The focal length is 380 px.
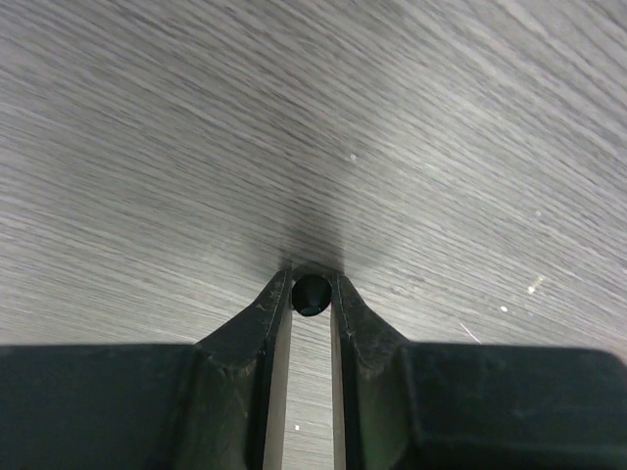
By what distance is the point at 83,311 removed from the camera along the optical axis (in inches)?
6.33

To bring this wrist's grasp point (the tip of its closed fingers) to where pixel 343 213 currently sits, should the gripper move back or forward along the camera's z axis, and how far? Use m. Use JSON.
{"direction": "back", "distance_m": 0.019}

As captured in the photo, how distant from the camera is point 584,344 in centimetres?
18.9

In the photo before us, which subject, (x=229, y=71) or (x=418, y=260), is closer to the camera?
(x=229, y=71)

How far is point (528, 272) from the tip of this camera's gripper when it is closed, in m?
0.088

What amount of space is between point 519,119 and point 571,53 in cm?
1.9

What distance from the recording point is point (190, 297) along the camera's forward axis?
0.157 m

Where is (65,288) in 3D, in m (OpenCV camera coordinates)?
(-0.099, 0.021, 0.151)

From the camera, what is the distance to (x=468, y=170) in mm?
120

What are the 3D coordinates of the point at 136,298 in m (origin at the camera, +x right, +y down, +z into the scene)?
(-0.072, 0.025, 0.156)

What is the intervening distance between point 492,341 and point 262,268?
0.119m

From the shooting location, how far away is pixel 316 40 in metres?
0.094

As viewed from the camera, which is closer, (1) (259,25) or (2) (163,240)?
(1) (259,25)

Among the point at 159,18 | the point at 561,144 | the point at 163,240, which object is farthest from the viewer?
the point at 163,240

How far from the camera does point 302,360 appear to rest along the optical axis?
0.191 metres

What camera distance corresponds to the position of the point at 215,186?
12.1 cm

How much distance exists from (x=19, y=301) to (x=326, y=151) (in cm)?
14.1

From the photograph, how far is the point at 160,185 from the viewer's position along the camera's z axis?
12.1 cm

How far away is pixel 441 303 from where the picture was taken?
0.537ft

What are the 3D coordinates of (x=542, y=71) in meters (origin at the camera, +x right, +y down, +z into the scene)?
(0.060, -0.044, 0.100)

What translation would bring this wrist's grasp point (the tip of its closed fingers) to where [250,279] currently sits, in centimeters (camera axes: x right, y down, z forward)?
(-2.3, 0.0, 0.1)

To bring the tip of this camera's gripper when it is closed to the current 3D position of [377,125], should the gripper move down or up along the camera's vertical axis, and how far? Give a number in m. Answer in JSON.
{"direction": "up", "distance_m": 0.049}

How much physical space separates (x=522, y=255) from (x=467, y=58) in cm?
8.2

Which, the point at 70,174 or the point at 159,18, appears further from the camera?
the point at 70,174

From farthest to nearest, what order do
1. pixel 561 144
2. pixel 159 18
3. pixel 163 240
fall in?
pixel 163 240
pixel 561 144
pixel 159 18

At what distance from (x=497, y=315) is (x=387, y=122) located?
4.36 inches

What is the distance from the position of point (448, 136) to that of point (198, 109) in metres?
0.072
